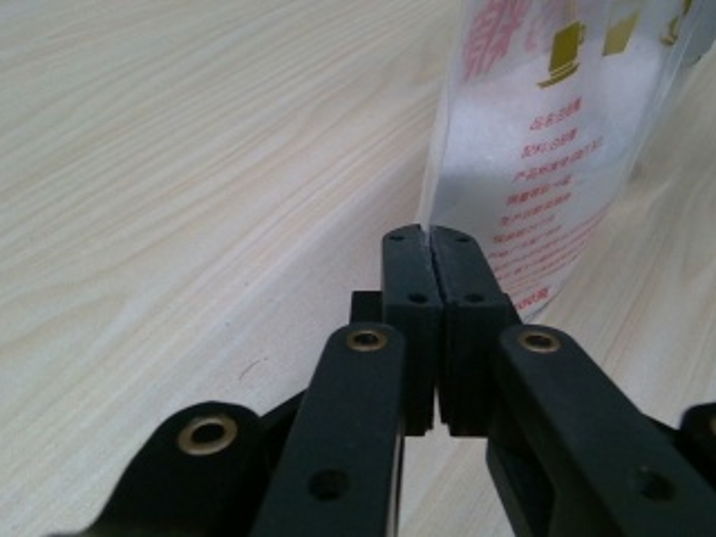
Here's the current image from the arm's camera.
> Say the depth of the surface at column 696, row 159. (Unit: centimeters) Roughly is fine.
26 centimeters.
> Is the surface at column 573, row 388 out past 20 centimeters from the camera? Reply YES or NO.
NO.
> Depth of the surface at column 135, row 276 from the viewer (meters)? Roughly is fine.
0.20 meters.
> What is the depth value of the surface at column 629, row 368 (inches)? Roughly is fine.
7 inches.
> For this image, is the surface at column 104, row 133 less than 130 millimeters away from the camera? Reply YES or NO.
NO.
